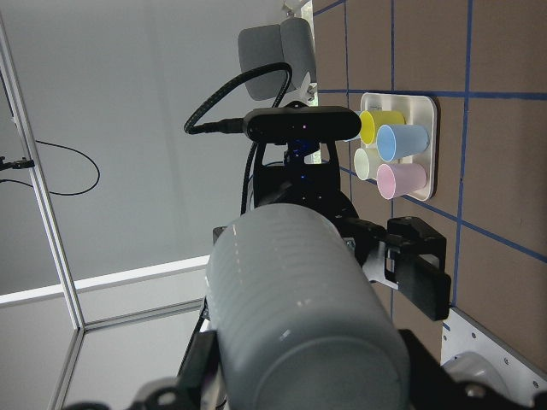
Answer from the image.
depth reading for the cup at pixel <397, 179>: 82.5cm
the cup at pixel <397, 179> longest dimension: 10.0cm
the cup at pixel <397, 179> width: 6.3cm
